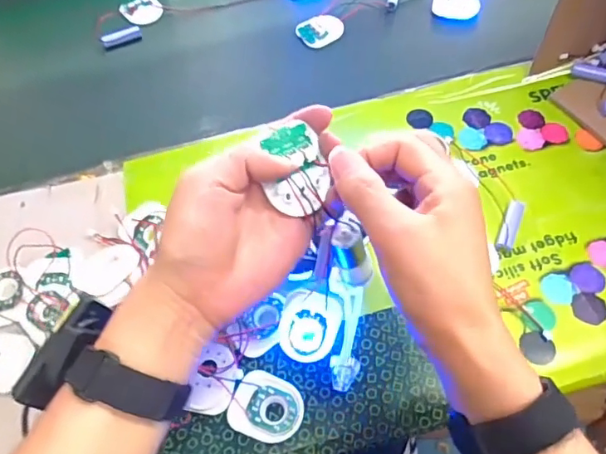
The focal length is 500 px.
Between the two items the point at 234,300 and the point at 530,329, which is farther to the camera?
the point at 530,329

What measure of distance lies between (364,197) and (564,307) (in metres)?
0.271

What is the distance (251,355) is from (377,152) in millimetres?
221

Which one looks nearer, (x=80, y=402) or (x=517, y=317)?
(x=80, y=402)

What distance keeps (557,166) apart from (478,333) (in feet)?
1.092

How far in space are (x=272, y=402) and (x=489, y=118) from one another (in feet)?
1.217

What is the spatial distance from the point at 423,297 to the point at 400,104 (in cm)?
36.2

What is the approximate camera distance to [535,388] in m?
0.251

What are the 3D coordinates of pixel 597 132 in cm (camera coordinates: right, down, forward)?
(30.9, -9.9, 52.7)

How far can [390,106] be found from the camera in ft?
1.863

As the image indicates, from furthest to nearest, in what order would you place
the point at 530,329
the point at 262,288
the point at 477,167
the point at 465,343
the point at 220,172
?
the point at 477,167
the point at 530,329
the point at 262,288
the point at 220,172
the point at 465,343

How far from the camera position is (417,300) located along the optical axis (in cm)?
25.3

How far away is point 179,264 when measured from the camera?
0.277 metres

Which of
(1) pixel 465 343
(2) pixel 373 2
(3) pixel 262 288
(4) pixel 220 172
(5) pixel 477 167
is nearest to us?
(1) pixel 465 343

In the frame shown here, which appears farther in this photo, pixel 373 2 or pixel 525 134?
pixel 373 2

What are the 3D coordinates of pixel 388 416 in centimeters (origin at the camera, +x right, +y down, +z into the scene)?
(6.7, 14.9, 39.5)

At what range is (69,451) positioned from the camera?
10.20 inches

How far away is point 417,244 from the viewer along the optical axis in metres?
0.250

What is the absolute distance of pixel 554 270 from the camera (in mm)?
450

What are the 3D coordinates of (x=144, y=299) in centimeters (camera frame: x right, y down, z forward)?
(-8.8, 4.0, 28.2)

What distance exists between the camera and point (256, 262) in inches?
12.01

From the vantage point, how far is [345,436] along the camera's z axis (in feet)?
1.281

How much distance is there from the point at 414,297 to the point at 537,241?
0.268 m
